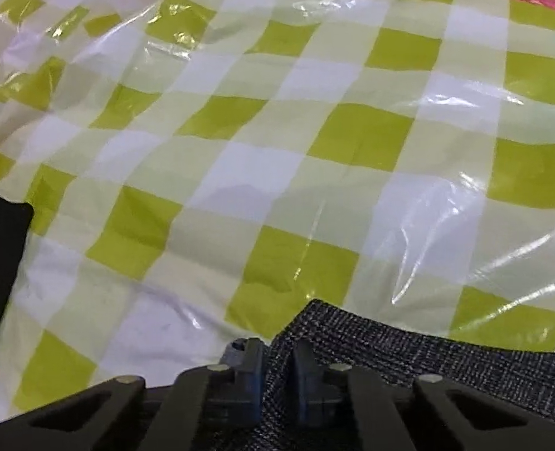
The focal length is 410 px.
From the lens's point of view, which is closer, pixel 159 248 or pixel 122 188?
pixel 159 248

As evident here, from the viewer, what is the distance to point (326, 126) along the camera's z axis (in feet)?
0.902

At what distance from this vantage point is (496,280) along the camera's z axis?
0.183 meters

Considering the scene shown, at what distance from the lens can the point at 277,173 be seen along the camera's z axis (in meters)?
0.257

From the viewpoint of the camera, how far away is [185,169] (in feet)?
0.917

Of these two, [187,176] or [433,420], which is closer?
[433,420]

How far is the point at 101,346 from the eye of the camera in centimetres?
22.0

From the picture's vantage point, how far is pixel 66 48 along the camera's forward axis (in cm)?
36.4

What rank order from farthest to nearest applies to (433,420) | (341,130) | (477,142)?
(341,130) → (477,142) → (433,420)

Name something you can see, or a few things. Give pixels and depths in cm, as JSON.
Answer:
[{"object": "bed", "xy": [281, 125], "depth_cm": 28.5}]

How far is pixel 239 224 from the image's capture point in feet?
0.787

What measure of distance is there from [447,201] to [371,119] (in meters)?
0.086

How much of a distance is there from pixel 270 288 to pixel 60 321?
143 mm

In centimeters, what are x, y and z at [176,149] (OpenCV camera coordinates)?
(-7.4, -5.7, 29.6)

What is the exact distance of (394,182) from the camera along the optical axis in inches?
9.12

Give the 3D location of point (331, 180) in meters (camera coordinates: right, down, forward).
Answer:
(0.032, -0.026, 0.243)

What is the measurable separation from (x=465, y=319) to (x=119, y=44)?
1.246ft

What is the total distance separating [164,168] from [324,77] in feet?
0.465
